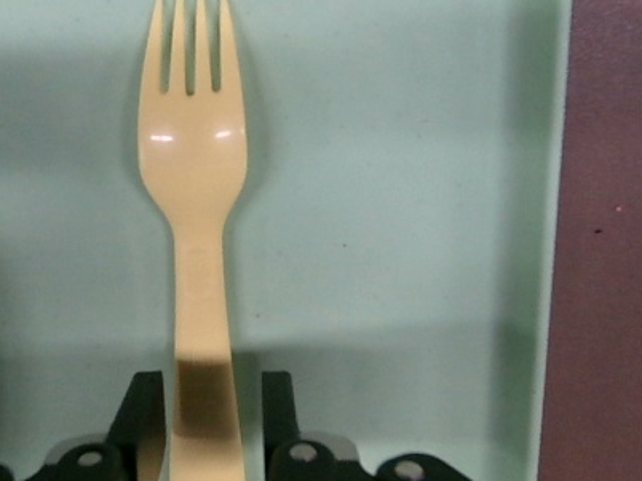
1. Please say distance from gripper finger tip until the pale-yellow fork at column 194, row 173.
about 0.065 metres
